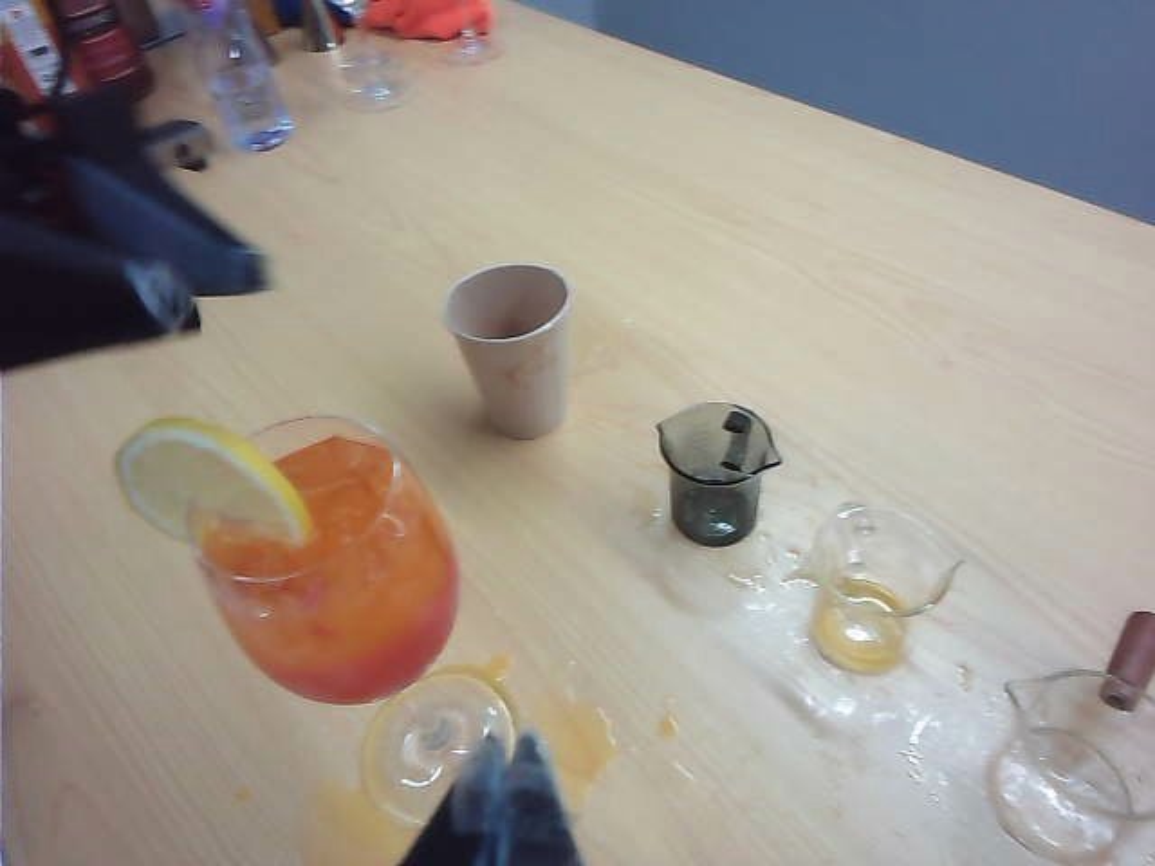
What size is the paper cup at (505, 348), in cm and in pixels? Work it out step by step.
Real size ≈ 10.5 cm
Edges: (502, 431), (509, 264)
Size in the image = √((509 − 502)² + (431 − 264)²) = 167 px
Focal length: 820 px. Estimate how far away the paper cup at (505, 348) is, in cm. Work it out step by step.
Depth = focal length × real size / size in the image = 820 × 10.5 / 167 = 51.6 cm
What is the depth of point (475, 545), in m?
0.475
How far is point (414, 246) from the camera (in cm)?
69.1
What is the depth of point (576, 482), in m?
0.499
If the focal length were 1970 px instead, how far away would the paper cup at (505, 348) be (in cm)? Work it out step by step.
Depth = focal length × real size / size in the image = 1970 × 10.5 / 167 = 123.9 cm
